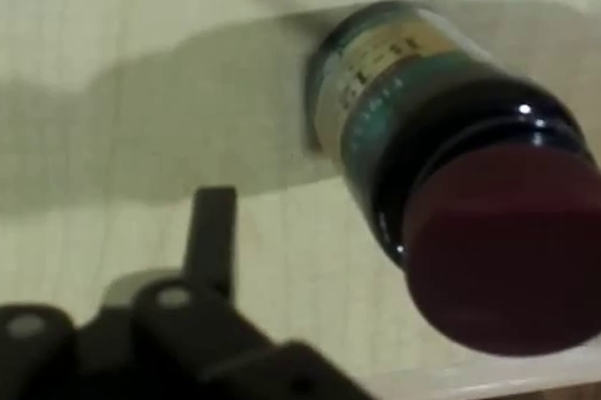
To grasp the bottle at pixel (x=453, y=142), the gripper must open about 45mm.
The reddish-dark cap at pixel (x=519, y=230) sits 152mm from the camera.
